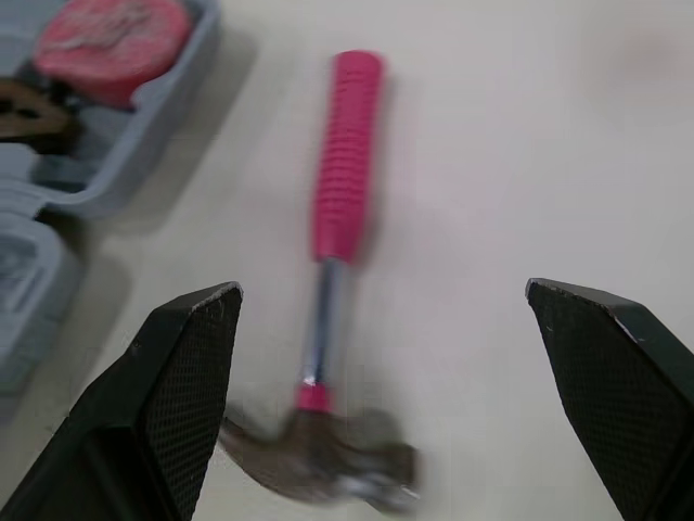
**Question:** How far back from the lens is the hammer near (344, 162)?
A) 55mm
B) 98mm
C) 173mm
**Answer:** C

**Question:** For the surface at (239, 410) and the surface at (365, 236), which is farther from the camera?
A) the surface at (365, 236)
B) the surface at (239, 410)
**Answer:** A

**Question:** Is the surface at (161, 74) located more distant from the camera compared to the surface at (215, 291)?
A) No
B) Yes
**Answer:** B

